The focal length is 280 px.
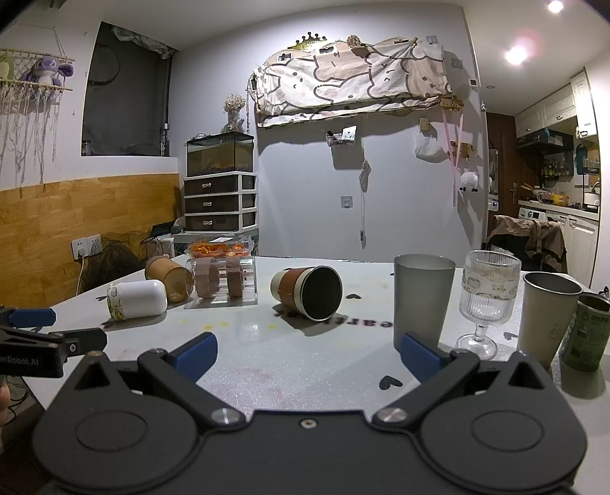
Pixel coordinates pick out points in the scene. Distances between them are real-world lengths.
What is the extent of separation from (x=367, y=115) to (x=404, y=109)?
0.173 m

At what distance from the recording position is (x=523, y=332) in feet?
0.856

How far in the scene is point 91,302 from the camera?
472 millimetres

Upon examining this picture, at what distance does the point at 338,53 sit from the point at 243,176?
30.53 inches

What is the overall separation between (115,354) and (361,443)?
1.262ft

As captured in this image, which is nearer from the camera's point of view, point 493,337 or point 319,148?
point 493,337

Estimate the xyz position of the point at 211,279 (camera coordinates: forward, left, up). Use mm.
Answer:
(479, 178, -27)

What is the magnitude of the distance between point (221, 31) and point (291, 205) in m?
1.212

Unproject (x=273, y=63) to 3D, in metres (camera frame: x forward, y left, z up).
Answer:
(1.202, 0.201, 1.052)

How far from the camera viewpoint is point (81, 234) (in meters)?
0.951

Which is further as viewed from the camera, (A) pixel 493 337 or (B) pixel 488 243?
(B) pixel 488 243

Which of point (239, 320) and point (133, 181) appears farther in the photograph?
point (133, 181)

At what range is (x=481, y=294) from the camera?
27.3 centimetres

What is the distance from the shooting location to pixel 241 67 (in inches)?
49.96

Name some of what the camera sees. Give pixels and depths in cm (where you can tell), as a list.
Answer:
- grey tumbler (422, 299): 29.6 cm
- patterned rim band (115, 302)
- ribbed stemmed glass (486, 301)
- metal cup (549, 316): 22.3 cm
- brown cup (168, 280): 46.6 cm
- green can (585, 333)

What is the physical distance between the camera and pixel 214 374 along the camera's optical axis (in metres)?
0.289

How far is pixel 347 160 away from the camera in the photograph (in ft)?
4.114

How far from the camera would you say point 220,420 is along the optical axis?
5.4 cm
